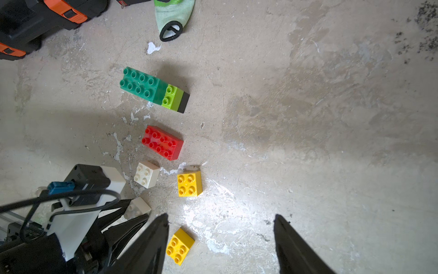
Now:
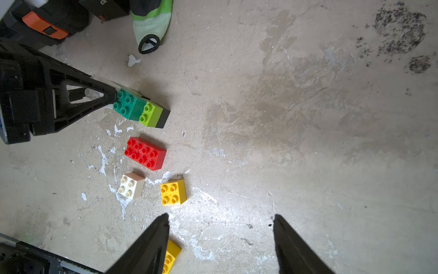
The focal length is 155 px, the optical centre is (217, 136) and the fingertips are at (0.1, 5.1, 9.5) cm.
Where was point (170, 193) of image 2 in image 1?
[187, 184]
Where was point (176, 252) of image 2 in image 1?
[189, 243]
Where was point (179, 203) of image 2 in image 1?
[196, 194]
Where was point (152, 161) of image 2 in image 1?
[169, 150]
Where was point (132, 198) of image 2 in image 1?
[148, 187]
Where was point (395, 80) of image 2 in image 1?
[435, 79]
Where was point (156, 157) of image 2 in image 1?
[174, 147]
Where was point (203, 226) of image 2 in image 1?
[218, 219]
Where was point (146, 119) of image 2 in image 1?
[168, 102]
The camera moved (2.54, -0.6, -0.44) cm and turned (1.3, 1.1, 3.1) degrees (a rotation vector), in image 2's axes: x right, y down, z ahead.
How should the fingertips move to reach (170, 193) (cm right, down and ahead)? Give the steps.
Same point in image 1: (187, 184)
Lens distortion: small
With the camera's turn undone = (187, 184) rotated by (-1.3, -1.1, -3.1) degrees = (186, 190)
Parallax in x = 186 - 170 = 16 px
Pixels from centre = 186 - 217 = -31 px
Depth = (focal length × move right - pixels from centre × move ahead) / parallax = (155 × 2.54 - (-31) × (-0.44)) / 16 = (393.7 - 13.64) / 16 = 380.06 / 16 = 23.8 cm
Right of the camera ≈ -7.2 cm
Down from the camera ≈ 8.3 cm
From the fingertips = (right, down, depth) - fingertips = (-7.2, 8.3, 23.8) - (0.1, 5.1, 9.5) = (-7.3, 3.2, 14.3) cm
Between the fingers? no
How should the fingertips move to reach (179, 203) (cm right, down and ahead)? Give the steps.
Same point in image 1: (196, 194)
Lens distortion: small
With the camera's turn undone = (196, 194) rotated by (-1.3, -1.1, -3.1) degrees = (196, 199)
Parallax in x = 196 - 179 = 17 px
Pixels from centre = 196 - 217 = -21 px
Depth = (focal length × move right - pixels from centre × move ahead) / parallax = (155 × 2.54 - (-21) × (-0.44)) / 17 = (393.7 - 9.24) / 17 = 384.46 / 17 = 22.6 cm
Right of the camera ≈ -5.6 cm
Down from the camera ≈ 9.2 cm
From the fingertips = (right, down, depth) - fingertips = (-5.6, 9.2, 22.6) - (0.1, 5.1, 9.5) = (-5.7, 4.1, 13.1) cm
Between the fingers? no
